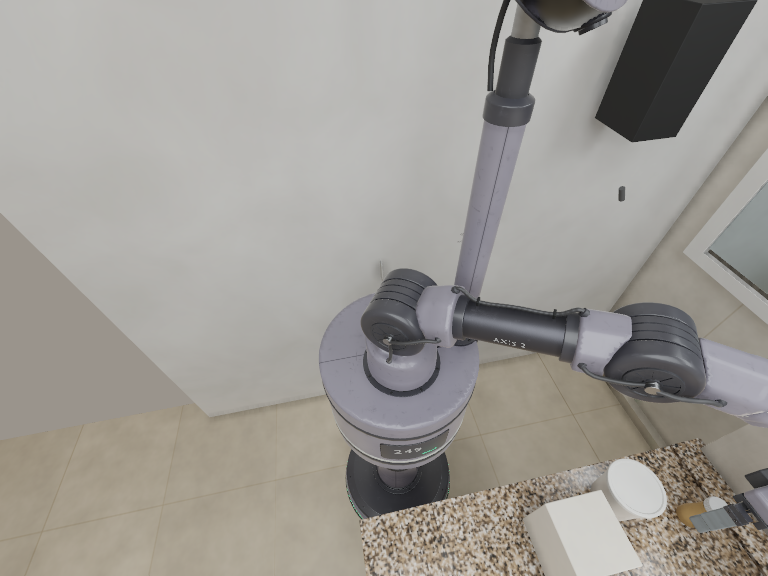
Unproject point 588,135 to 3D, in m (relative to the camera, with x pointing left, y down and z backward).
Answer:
(-0.607, -0.453, -1.025)

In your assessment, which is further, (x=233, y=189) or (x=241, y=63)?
(x=233, y=189)

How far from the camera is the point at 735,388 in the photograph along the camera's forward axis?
38.6cm

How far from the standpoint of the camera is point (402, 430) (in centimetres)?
62.5

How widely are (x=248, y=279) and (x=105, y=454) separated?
4.453 ft

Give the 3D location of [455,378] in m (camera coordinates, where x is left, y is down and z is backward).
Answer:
(-0.142, 0.179, -0.684)

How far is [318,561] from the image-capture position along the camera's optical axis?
4.597 feet

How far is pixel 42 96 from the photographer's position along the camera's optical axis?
70.7cm

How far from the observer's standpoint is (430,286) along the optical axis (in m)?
0.553

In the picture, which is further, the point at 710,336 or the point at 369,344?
the point at 710,336

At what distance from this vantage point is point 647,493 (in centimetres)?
65.2

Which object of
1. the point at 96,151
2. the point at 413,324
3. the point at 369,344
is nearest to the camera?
the point at 413,324

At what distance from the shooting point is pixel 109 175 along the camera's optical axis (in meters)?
0.844

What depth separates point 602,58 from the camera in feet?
2.856

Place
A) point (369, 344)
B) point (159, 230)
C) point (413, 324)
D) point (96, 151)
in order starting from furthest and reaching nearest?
point (159, 230) > point (96, 151) > point (369, 344) > point (413, 324)

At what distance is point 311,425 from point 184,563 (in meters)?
0.709

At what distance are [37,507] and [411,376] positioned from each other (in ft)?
6.697

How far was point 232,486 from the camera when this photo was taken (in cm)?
159.3

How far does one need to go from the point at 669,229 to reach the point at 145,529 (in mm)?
2554

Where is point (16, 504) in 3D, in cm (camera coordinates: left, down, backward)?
(167.1, 98.4, -156.9)

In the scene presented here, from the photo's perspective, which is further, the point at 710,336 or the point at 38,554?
the point at 38,554

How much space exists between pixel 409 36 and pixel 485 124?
0.482 meters

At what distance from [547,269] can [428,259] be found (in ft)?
1.833
